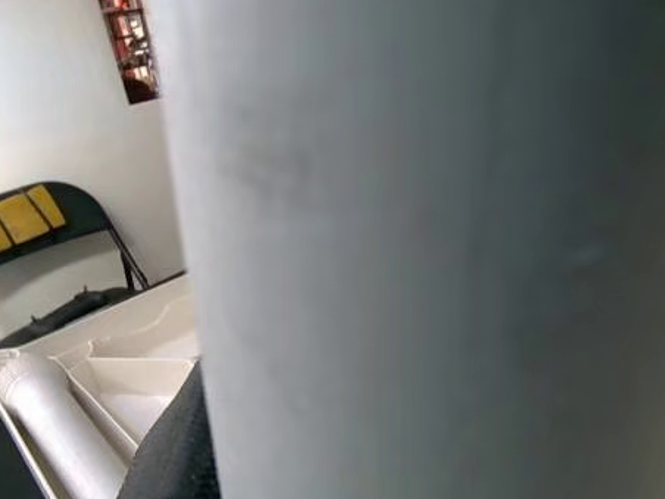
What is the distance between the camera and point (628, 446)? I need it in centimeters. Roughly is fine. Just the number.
6

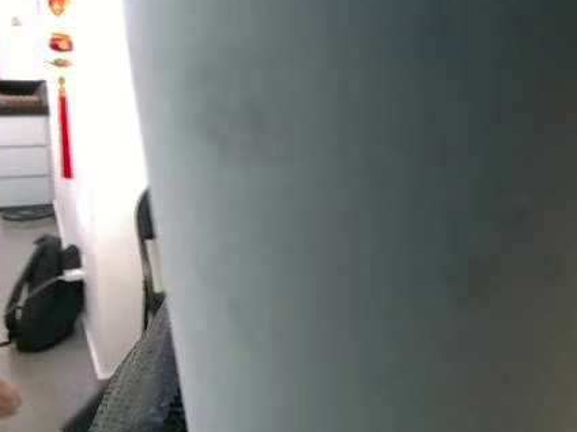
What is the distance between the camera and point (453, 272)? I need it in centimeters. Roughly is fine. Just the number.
5

